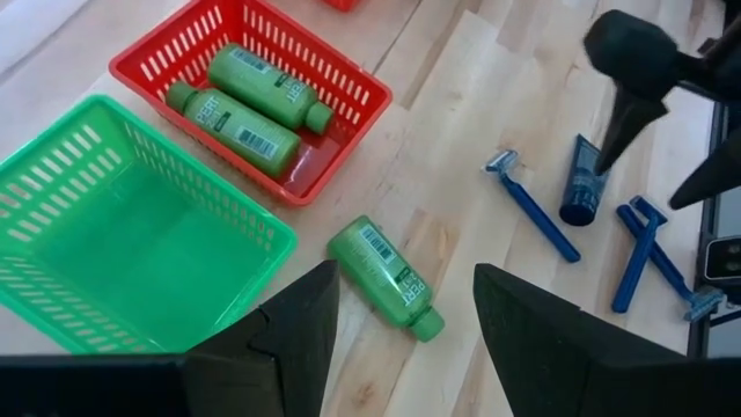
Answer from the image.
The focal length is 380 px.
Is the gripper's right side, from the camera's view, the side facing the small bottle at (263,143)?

No

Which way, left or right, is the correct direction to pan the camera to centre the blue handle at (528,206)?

Right

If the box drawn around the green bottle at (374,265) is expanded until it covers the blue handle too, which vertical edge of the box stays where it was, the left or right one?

Left

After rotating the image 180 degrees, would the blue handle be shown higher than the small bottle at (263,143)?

Yes

